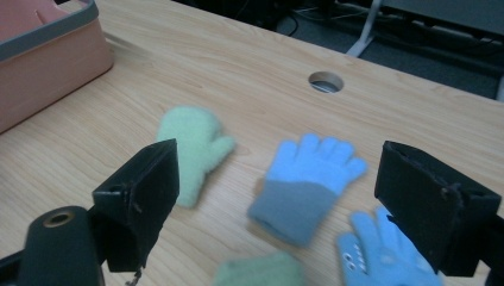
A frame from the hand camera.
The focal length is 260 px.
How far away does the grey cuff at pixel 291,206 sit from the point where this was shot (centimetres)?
22.3 centimetres
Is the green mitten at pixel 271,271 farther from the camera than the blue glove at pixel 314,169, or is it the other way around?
the blue glove
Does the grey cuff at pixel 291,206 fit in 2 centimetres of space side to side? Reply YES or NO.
NO
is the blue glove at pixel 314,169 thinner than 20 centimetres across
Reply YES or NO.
YES
